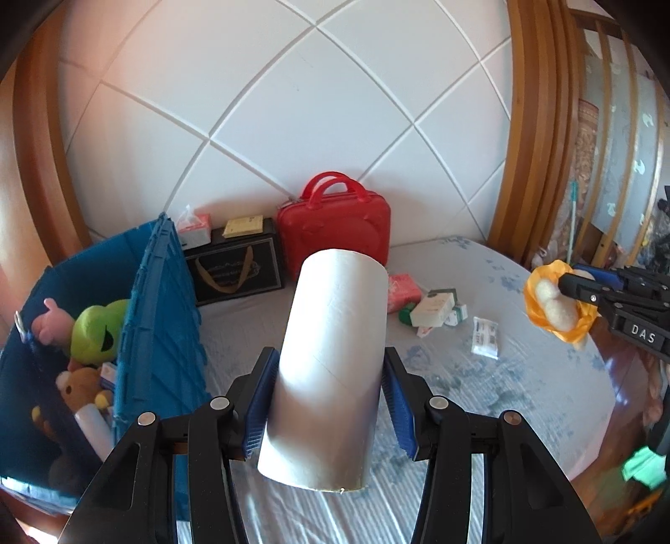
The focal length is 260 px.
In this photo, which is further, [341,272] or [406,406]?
[341,272]

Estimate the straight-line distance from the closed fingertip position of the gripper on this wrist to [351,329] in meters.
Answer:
0.04

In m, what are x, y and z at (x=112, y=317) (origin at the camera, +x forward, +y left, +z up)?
(0.334, 0.386, -0.057)

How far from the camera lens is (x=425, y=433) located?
0.07m

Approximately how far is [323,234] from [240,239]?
8.26 inches

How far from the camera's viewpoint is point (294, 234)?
61.1 cm

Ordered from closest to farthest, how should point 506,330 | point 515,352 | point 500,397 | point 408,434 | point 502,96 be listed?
point 408,434 → point 500,397 → point 515,352 → point 506,330 → point 502,96

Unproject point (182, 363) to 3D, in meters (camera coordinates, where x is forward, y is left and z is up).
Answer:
(0.304, 0.205, -0.109)

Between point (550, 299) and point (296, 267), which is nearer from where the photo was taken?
point (550, 299)

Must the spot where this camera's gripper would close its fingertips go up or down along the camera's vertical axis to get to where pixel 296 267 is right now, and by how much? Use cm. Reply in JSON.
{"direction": "up", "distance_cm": 8.2}

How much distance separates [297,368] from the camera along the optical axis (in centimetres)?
9.1

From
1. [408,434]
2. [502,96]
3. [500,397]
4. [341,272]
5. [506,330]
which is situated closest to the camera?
[408,434]

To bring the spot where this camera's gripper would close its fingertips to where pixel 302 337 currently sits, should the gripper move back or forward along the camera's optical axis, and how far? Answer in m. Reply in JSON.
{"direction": "back", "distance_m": 0.033}

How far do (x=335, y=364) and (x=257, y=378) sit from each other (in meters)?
0.03

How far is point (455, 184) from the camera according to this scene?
2.776ft

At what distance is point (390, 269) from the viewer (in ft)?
2.64

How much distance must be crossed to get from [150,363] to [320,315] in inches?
8.83

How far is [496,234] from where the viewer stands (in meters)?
0.94

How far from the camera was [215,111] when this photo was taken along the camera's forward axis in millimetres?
498

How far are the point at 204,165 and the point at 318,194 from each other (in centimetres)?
32.3

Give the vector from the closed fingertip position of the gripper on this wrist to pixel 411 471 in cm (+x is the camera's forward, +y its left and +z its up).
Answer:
(21.6, -14.0, -29.0)

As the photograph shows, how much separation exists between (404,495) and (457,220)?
3.223 feet

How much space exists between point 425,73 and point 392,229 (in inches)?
22.50

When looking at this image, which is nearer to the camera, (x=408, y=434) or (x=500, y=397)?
(x=408, y=434)

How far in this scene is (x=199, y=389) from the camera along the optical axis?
0.34 m

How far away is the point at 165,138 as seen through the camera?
1.602 feet

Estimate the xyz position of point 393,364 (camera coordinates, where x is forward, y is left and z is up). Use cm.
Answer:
(10.1, -2.6, -3.3)
